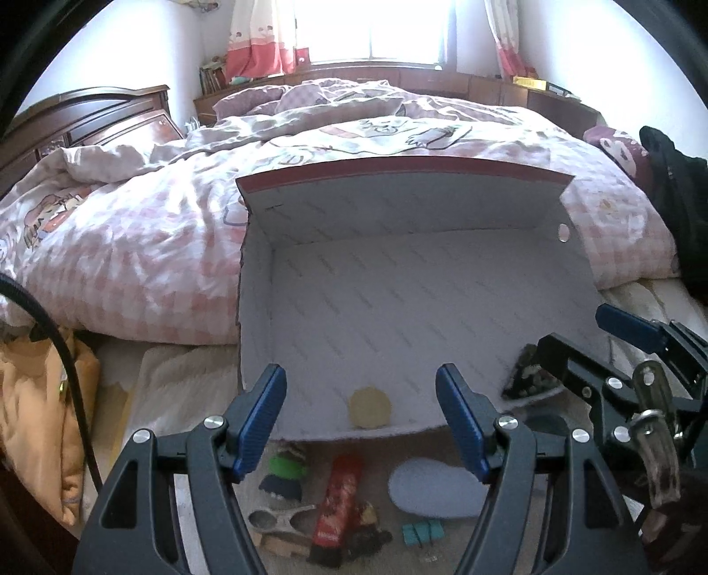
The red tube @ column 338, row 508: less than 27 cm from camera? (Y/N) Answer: Y
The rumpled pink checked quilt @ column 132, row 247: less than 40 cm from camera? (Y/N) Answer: Y
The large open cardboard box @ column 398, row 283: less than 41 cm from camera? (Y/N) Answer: Y
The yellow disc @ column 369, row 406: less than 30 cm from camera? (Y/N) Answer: Y
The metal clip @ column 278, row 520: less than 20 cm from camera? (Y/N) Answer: Y
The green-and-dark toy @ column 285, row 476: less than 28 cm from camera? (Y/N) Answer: Y
